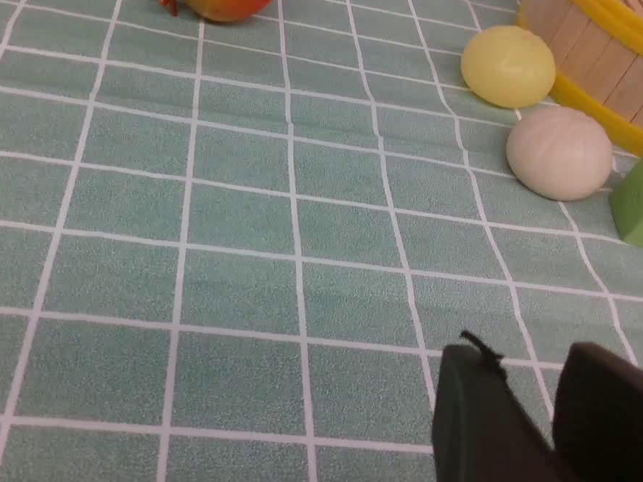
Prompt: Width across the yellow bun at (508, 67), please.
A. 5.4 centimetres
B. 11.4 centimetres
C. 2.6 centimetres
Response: A

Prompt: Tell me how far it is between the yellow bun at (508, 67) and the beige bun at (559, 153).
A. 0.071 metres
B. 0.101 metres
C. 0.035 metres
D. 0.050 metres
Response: A

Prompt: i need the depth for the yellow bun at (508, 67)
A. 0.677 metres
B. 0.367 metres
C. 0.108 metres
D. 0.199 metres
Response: B

